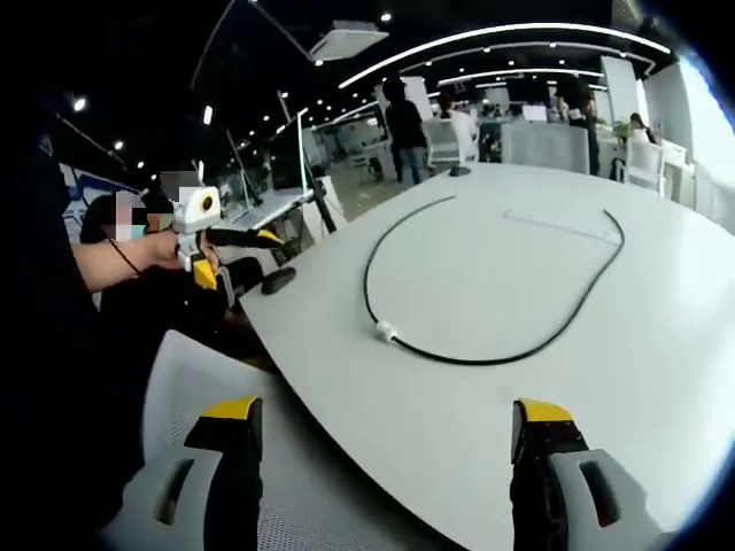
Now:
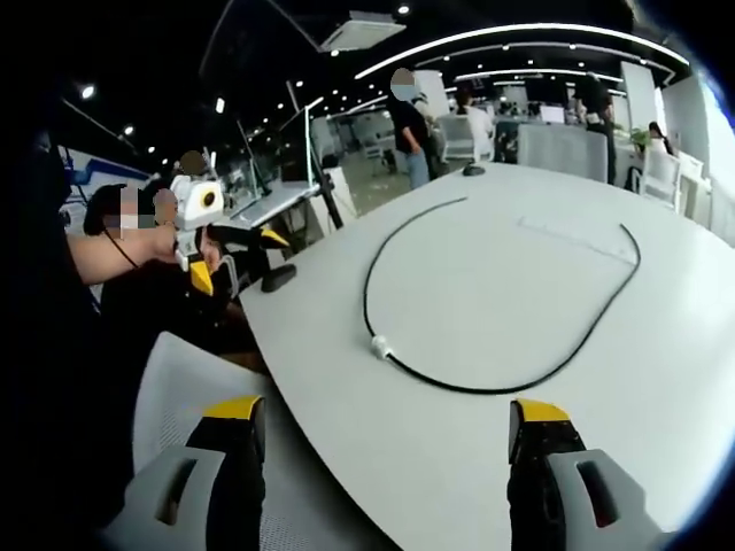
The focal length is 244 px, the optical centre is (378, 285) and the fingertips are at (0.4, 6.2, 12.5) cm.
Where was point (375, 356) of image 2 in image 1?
[380, 341]
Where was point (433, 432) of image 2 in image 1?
[440, 405]
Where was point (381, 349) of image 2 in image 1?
[386, 333]
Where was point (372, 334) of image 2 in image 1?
[376, 321]
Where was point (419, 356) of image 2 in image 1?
[421, 337]
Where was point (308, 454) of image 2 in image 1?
[322, 442]
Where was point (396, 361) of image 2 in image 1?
[401, 342]
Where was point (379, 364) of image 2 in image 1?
[384, 347]
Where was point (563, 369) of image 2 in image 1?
[554, 341]
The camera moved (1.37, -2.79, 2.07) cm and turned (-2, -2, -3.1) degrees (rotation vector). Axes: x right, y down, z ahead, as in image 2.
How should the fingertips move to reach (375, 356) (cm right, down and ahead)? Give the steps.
Match in image 1: (380, 341)
Lens distortion: small
Without the rotation = (380, 341) rotated by (2, 2, 3.1) degrees = (386, 332)
Parallax in y = 332 - 356 = -24 px
Pixels from centre = 332 - 285 = 47 px
Depth = (focal length * move down - pixels from centre * move ahead) / parallax = (244 * (-2.79) - 47 * 2.07) / (-24) = (-680.76 - 97.29) / (-24) = -778.05 / (-24) = 32.4 cm
Right of the camera ≈ -0.5 cm
Down from the camera ≈ 9.8 cm
Offset = (right, down, depth) - fingertips = (-0.5, 9.8, 32.4) - (0.4, 6.2, 12.5) = (-0.9, 3.6, 19.9) cm
Between the fingers? no
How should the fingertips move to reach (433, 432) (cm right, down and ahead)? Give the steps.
Match in image 1: (440, 405)
Lens distortion: too large to triangulate
Depth ≈ 21.7 cm
Right of the camera ≈ 5.7 cm
Down from the camera ≈ 15.4 cm
Offset = (right, down, depth) - fingertips = (5.7, 15.4, 21.7) - (0.4, 6.2, 12.5) = (5.3, 9.2, 9.2) cm
Between the fingers? no
